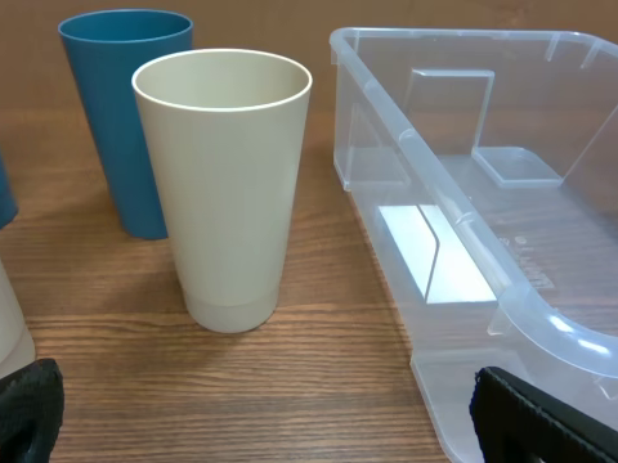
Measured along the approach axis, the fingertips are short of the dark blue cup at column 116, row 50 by 8.2 in.
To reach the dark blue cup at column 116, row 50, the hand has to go left.
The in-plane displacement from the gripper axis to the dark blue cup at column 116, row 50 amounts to 3.8 in left and 2.4 in up.
